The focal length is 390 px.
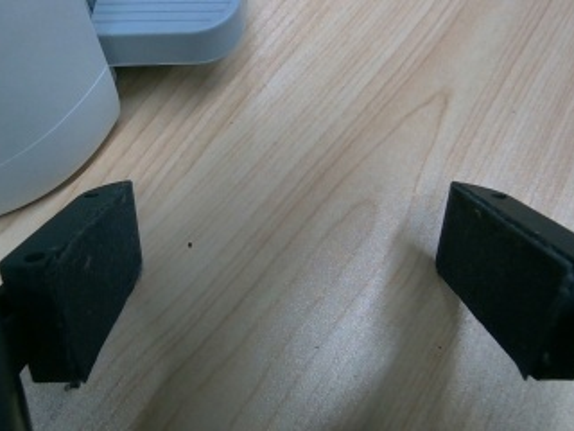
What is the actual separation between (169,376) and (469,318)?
7.5 centimetres

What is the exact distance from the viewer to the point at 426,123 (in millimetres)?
125

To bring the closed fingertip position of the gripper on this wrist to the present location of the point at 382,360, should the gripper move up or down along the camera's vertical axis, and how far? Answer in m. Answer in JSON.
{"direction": "down", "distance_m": 0.033}

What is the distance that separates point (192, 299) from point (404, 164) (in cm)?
7.2

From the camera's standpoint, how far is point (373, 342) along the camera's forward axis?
0.096 meters

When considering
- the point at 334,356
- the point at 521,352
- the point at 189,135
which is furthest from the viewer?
the point at 189,135

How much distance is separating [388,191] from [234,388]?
0.067 m

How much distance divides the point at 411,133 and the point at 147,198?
82mm

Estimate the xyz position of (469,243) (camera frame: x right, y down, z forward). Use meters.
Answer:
(0.038, 0.006, 0.083)

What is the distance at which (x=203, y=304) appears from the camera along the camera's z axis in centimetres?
9.7

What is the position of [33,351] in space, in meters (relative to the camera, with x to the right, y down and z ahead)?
(-0.042, 0.023, 0.062)

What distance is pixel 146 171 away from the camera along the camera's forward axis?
0.112 metres

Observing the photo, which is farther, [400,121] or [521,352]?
[400,121]

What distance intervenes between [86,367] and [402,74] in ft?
0.407

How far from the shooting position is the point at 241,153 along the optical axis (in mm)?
116

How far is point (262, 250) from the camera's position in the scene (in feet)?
0.341

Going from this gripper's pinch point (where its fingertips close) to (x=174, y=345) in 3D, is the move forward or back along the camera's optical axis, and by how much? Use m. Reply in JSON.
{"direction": "back", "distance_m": 0.019}

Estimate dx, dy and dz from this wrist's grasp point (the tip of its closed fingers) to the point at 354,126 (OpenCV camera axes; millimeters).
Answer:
(18, -30, 11)

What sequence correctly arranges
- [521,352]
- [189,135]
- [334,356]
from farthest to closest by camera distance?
[189,135]
[334,356]
[521,352]

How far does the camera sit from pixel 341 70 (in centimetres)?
13.2

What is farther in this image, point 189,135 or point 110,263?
point 189,135

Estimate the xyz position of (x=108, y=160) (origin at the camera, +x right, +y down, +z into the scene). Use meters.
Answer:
(-0.053, -0.016, 0.112)

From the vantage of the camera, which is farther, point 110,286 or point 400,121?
point 400,121

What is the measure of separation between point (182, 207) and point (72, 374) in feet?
0.175

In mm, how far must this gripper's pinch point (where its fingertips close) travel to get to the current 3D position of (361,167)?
25

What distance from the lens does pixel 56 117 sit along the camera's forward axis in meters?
0.089

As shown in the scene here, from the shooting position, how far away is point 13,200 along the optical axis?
0.320ft
